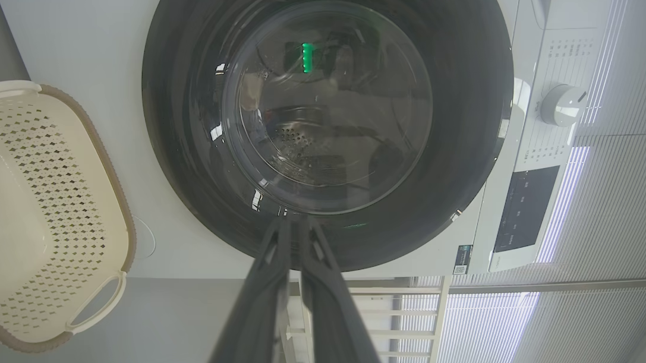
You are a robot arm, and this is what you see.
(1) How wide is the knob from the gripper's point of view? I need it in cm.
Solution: approximately 5.1 cm
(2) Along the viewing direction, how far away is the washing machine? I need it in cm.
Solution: approximately 40.1 cm
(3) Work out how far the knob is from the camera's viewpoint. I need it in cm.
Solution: approximately 37.0 cm
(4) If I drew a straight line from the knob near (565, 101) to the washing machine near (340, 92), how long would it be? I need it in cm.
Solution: approximately 29.7 cm
